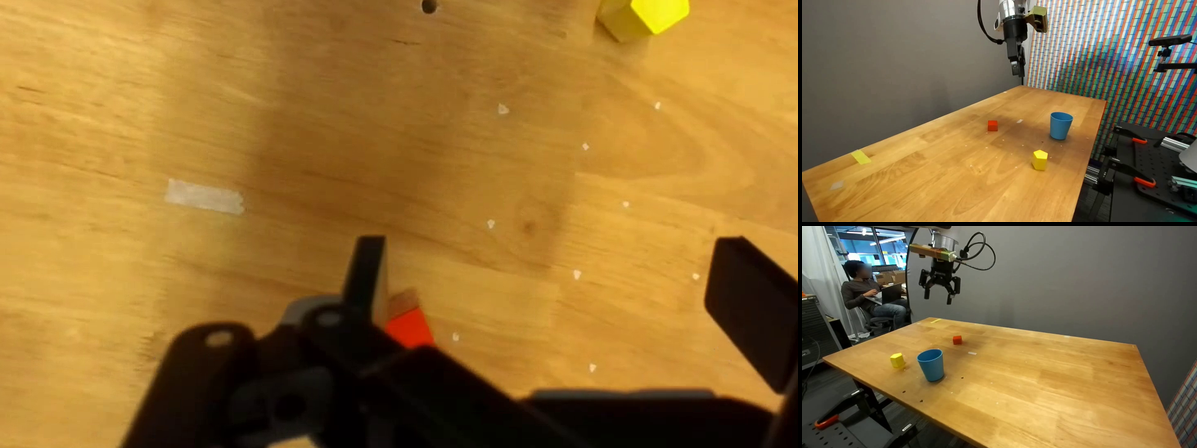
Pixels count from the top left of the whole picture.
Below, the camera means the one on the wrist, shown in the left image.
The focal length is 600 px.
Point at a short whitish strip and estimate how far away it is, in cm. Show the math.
Location: (205, 197)
Opposite edges: (168, 190), (242, 205)
Size in pixels = √((242 − 168)² + (205 − 190)²) = 76 px
True size ≈ 4.2 cm
Depth = focal length × true size / size in pixels = 600 × 4.2 / 76 = 33.2 cm
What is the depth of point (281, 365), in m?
0.11
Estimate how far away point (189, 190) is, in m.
0.34
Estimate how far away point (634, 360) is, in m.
0.43
